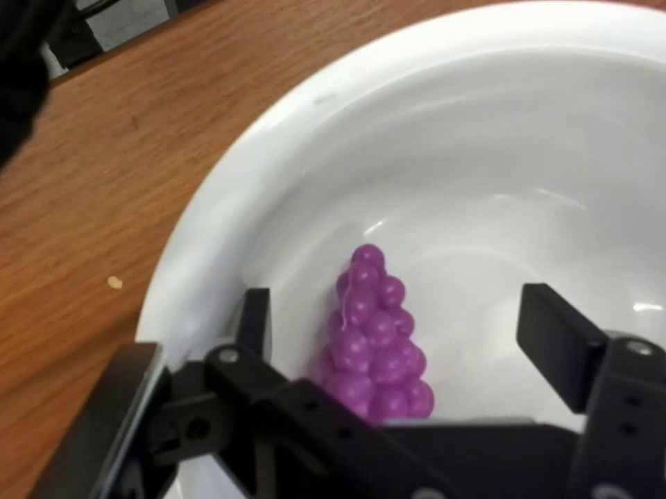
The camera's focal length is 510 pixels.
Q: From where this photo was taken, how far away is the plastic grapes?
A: The depth is 0.182 meters.
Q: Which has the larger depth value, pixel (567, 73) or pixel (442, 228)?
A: Pixel (442, 228) is the more distant one.
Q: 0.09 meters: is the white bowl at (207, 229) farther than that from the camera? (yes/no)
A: Yes.
